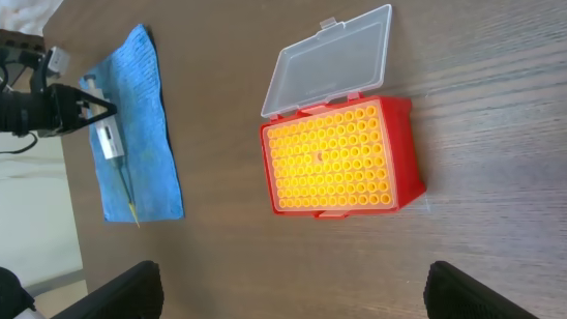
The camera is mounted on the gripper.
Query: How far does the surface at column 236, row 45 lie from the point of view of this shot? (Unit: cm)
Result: 40.7 cm
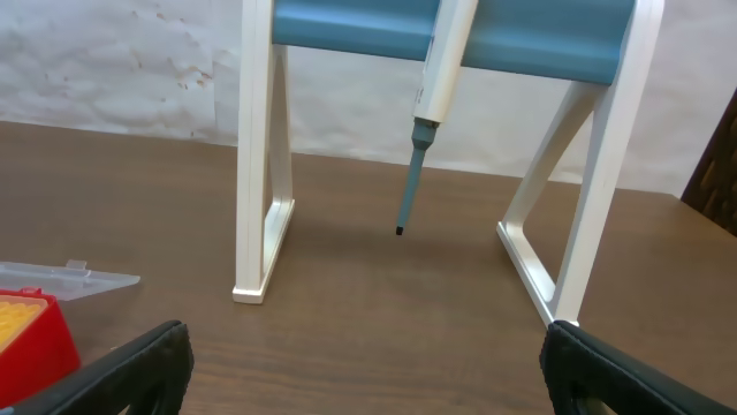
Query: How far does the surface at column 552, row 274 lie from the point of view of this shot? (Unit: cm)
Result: 41.6 cm
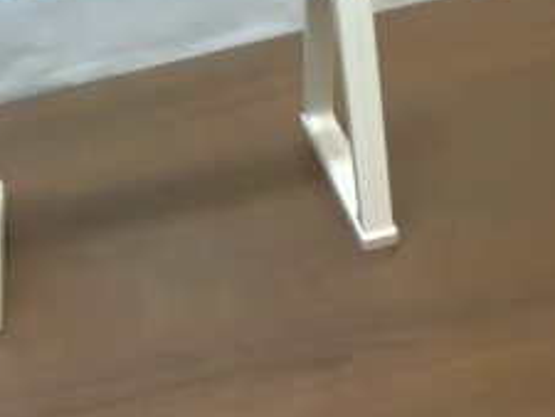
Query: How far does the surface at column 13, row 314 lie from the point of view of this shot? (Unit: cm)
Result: 55.5 cm
